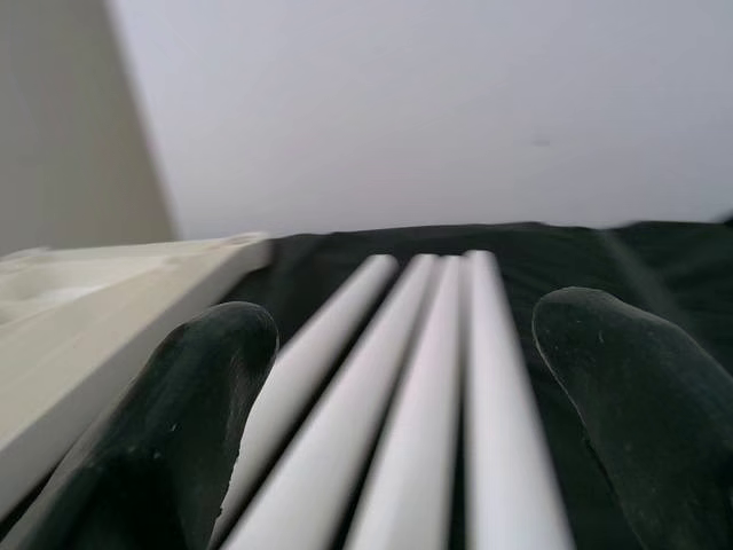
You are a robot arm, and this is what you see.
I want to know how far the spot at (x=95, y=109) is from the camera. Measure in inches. ~34.1 in
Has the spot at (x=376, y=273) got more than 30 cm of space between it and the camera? yes
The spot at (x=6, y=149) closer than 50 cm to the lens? no
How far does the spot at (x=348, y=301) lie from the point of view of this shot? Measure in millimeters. ~377 mm
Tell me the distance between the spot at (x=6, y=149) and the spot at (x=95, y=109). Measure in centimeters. ~16.4 cm
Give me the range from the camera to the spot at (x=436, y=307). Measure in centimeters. ~34.2 cm
